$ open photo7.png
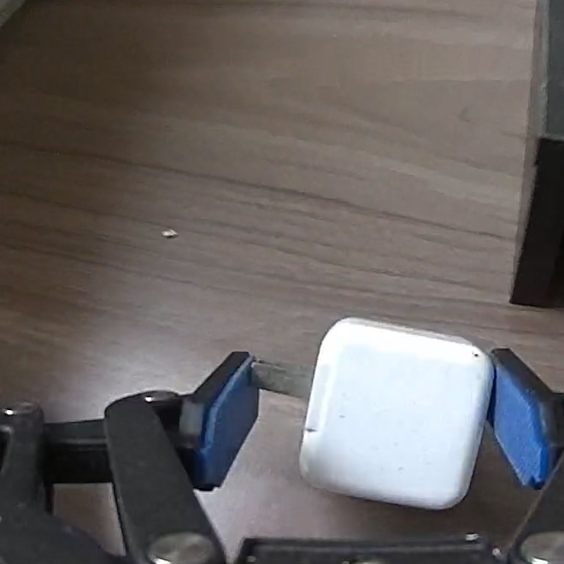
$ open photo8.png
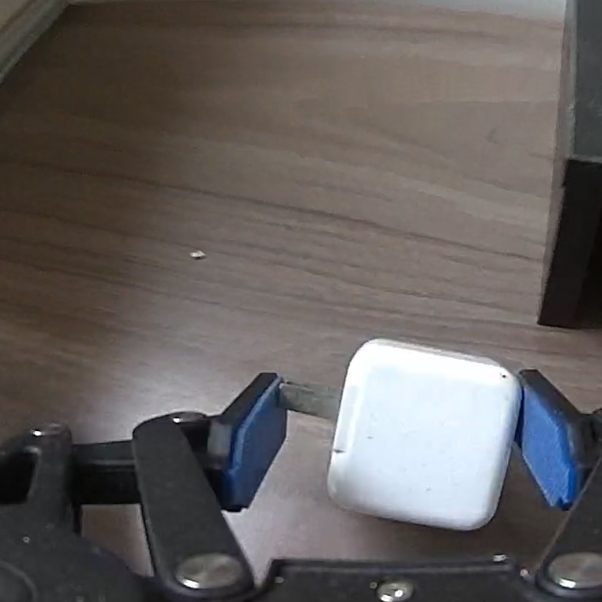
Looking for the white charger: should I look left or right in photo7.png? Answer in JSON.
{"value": "right"}
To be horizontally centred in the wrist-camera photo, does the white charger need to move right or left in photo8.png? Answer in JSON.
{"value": "left"}
